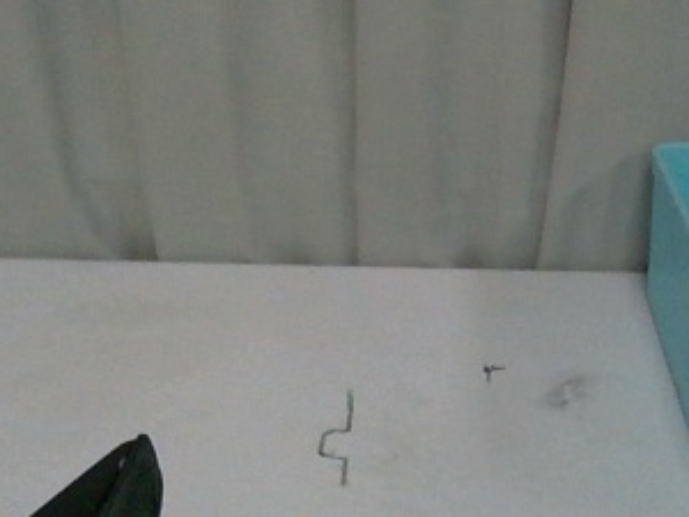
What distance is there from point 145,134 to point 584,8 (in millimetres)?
268

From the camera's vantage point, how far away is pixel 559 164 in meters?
0.551

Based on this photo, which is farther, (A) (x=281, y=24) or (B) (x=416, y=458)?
(A) (x=281, y=24)

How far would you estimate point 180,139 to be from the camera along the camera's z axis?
0.565 metres

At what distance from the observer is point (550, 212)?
576 millimetres

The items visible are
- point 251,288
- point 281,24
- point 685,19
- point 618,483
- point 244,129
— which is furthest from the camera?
point 251,288

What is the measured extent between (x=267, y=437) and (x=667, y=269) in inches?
9.47

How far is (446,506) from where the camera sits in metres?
0.434

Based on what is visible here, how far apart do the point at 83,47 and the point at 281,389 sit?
0.753 feet

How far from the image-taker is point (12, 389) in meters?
0.525

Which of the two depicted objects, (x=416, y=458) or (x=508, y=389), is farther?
(x=508, y=389)

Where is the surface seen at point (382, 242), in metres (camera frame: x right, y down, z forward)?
(0.026, -0.011, 0.603)

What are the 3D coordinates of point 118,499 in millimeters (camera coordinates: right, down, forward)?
(-22, 23, 91)

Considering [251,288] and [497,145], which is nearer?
[497,145]

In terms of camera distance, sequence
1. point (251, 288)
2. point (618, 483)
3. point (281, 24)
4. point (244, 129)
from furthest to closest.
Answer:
point (251, 288), point (244, 129), point (281, 24), point (618, 483)

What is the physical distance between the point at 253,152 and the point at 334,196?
0.057 metres

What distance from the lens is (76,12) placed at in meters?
0.536

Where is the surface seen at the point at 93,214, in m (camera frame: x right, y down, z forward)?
(-0.164, -0.029, 0.621)

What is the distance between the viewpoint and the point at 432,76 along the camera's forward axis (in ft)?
1.722

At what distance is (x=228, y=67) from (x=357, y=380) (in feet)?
0.631

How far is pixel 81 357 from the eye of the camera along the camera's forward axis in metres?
0.548

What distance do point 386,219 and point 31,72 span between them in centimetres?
22.8

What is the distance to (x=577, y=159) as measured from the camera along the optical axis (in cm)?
54.7
